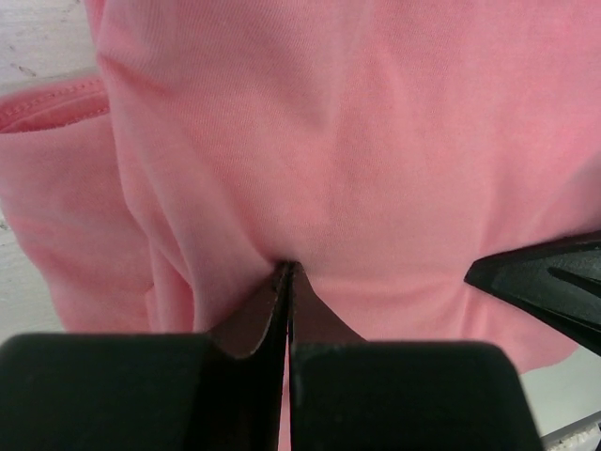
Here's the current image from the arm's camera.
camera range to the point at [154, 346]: 34mm.
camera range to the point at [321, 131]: 118mm.
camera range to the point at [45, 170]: 106mm.
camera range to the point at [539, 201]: 156mm.
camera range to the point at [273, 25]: 97mm.
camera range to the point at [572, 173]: 153mm.
